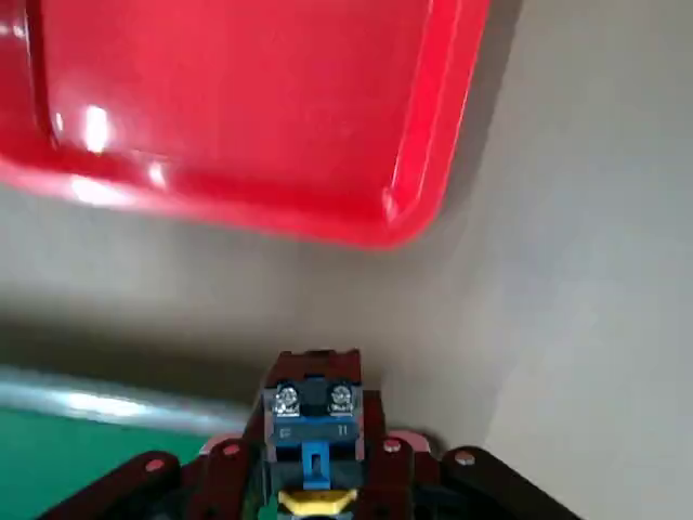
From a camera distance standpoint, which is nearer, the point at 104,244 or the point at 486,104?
the point at 486,104

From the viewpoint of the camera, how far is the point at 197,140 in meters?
0.246

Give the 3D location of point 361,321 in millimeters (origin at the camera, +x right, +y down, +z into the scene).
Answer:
(9, 40, 281)

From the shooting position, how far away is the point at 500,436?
306mm

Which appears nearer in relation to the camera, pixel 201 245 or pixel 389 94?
pixel 389 94

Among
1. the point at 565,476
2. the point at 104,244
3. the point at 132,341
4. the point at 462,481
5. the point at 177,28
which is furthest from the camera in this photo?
the point at 565,476

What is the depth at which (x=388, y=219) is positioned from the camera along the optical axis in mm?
229

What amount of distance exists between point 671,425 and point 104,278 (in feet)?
1.339

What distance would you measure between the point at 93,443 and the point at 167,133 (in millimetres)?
180

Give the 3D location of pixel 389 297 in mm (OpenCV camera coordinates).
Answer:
(27, 23, 275)

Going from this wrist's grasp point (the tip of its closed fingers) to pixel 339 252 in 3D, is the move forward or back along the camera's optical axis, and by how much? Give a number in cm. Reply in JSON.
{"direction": "forward", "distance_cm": 11.1}

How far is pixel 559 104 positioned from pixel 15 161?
30.2cm

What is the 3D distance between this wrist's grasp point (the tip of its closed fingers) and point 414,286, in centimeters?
13.3

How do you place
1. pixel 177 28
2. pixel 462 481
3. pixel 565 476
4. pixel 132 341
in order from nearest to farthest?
pixel 462 481
pixel 177 28
pixel 132 341
pixel 565 476

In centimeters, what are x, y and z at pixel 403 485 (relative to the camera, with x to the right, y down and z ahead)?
(1.1, 4.6, 8.6)

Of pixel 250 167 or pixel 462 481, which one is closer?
pixel 462 481

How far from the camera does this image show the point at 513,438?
1.003 feet

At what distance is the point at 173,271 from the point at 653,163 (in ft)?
0.988

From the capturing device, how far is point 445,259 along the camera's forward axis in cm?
26.5

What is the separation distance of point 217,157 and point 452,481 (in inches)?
8.42

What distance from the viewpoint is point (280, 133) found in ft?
0.795

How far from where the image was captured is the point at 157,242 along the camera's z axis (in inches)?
10.59

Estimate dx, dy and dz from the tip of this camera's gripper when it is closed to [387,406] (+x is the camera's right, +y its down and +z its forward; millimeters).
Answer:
(37, 50, 146)

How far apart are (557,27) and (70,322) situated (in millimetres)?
354

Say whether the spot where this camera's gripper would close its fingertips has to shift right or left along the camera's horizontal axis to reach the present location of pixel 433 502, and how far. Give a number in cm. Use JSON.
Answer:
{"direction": "right", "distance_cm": 2.9}

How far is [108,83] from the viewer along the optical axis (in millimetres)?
238

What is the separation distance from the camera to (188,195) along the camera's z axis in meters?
0.227
